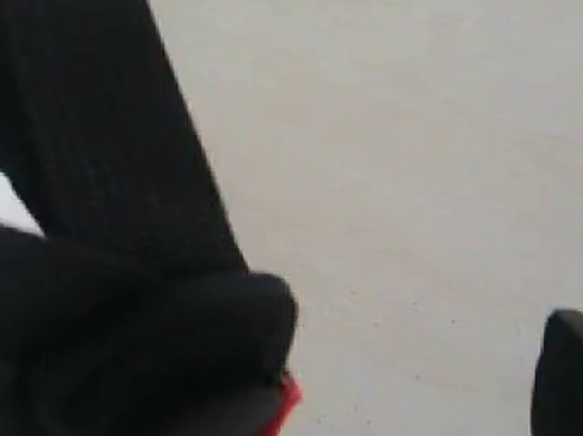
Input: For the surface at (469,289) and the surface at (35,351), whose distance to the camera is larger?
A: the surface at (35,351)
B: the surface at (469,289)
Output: B
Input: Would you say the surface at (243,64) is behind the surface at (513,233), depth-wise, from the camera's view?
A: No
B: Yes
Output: B
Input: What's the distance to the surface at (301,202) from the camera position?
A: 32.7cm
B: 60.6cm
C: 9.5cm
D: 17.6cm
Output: A
